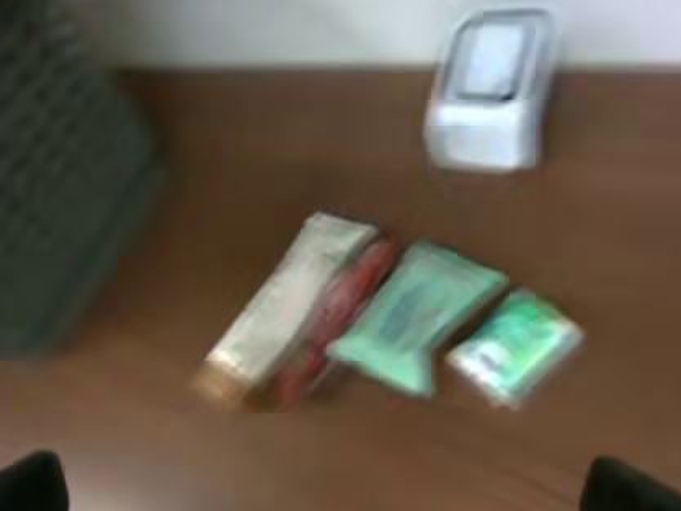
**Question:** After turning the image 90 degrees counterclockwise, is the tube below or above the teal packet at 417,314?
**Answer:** below

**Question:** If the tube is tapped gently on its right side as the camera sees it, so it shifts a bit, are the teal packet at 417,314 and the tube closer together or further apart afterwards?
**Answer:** further apart

